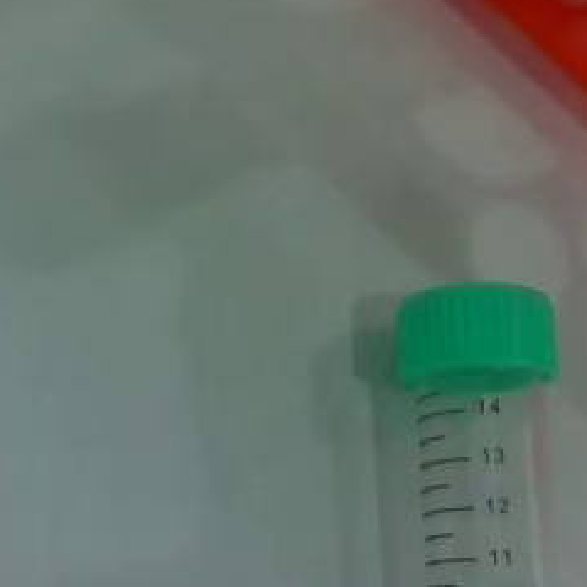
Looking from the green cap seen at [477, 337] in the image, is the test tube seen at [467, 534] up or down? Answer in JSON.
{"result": "down"}
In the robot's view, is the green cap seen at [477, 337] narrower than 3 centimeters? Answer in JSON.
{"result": true}
